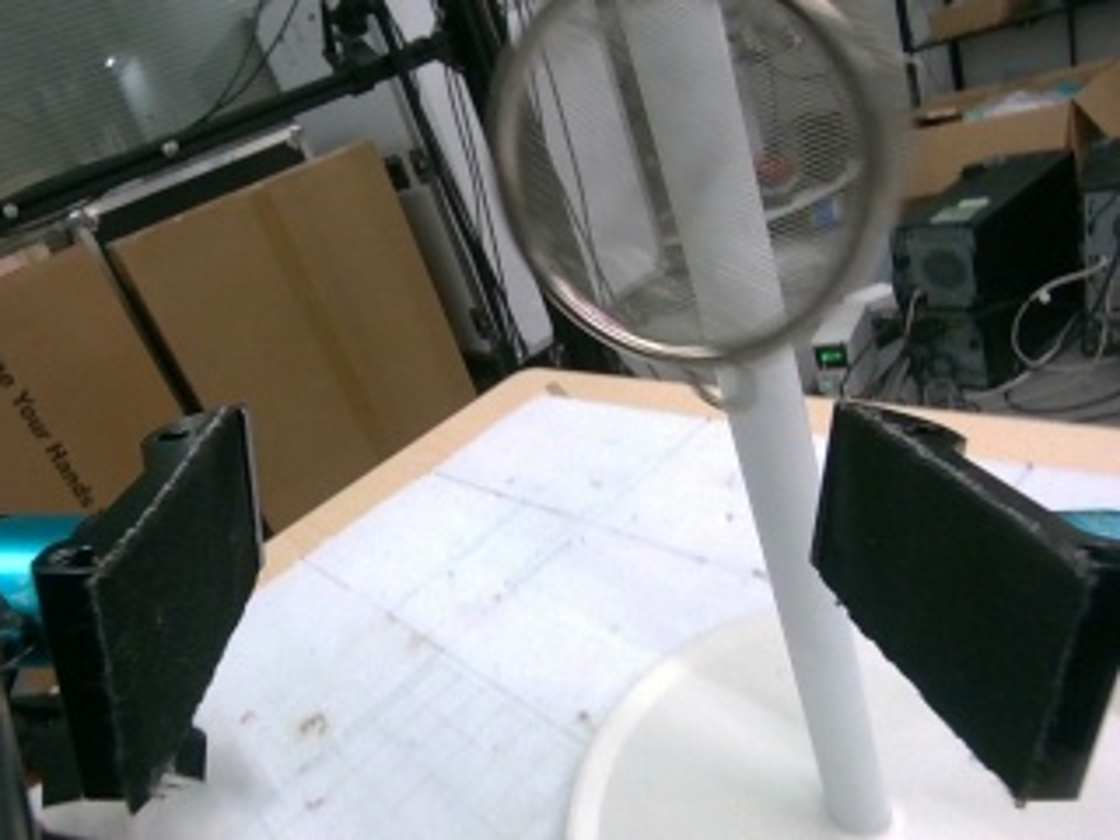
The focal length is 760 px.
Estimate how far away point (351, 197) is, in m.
2.015
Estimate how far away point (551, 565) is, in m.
0.467
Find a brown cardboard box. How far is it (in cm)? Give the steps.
Pixel: (281, 281)
Edges: (192, 388), (424, 272)
Size in the image = √((424 - 192)² + (388 - 272)²) = 259 px
Actual size ≈ 70.1 cm
Distance from the camera = focal length · actual size / size in the image = 760 · 70.1 / 259 = 205.7 cm
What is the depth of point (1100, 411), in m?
1.306
